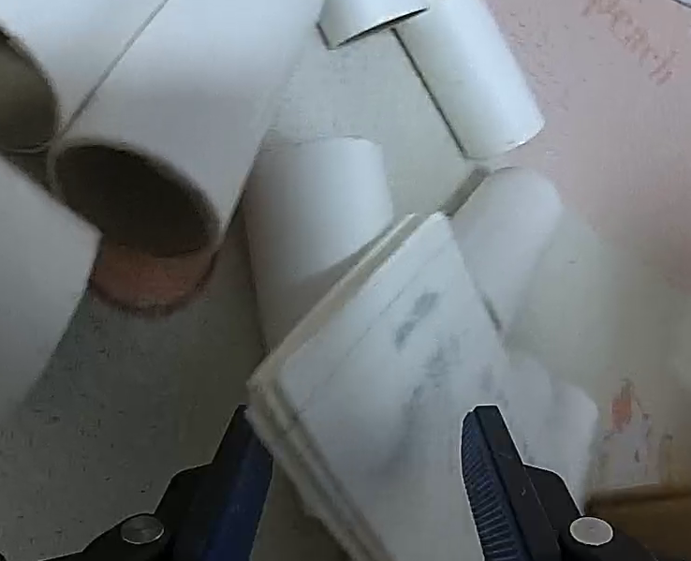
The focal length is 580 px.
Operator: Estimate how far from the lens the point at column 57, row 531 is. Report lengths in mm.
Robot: 101
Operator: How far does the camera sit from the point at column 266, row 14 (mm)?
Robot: 133
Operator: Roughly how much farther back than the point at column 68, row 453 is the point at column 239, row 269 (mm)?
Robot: 49
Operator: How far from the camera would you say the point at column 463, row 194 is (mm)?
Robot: 263
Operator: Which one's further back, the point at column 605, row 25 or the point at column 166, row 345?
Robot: point at column 605, row 25
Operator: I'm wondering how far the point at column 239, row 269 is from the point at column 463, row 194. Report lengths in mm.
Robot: 140
